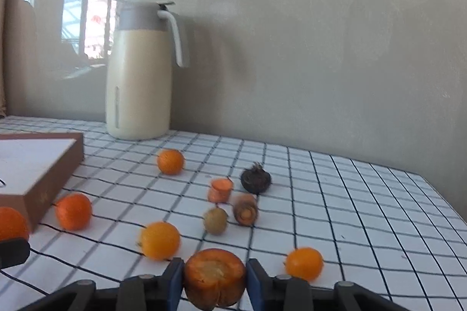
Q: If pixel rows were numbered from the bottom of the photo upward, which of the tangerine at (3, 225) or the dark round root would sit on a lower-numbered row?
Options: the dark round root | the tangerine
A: the tangerine
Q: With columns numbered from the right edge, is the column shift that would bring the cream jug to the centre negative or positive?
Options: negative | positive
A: negative
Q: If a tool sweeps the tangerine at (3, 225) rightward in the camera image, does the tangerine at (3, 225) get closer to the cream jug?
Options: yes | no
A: yes
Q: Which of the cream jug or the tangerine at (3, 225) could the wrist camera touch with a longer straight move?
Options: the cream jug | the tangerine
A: the cream jug
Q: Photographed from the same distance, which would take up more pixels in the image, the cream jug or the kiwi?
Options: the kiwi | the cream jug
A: the cream jug
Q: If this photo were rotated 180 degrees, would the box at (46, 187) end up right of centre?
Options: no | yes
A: yes
